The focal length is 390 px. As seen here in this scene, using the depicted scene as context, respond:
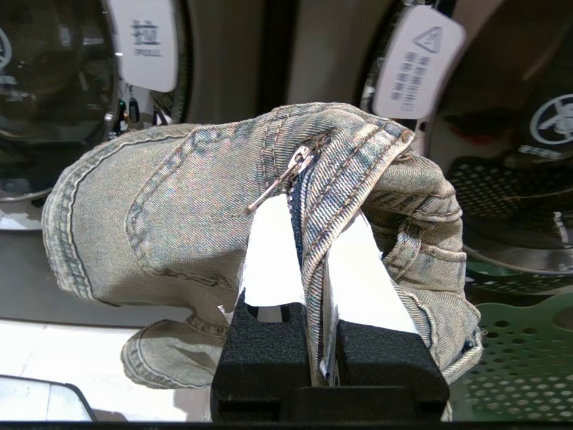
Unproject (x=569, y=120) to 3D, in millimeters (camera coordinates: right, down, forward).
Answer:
(271, -90, 376)

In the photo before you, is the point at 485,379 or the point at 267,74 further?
the point at 485,379

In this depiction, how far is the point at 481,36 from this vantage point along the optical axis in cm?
31.8

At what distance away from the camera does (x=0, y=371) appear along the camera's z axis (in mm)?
666

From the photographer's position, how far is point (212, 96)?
40.1cm

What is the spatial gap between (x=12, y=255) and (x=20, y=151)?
0.706 feet

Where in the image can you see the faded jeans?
[176, 221]

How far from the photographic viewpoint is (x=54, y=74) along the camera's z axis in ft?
1.238

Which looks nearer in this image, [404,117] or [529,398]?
[404,117]

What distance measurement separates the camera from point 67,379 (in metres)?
0.667

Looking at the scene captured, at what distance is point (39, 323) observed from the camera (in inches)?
28.50

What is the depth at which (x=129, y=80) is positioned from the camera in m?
0.368

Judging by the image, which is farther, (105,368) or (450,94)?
(105,368)

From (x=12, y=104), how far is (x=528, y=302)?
26.41 inches

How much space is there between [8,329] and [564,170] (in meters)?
0.922

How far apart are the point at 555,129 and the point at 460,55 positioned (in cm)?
13.9

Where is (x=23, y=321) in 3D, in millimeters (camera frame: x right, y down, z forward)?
(-502, 203, 714)

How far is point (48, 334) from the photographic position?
71.6 centimetres

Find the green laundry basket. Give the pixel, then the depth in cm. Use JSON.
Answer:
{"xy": [546, 358], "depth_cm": 59.3}
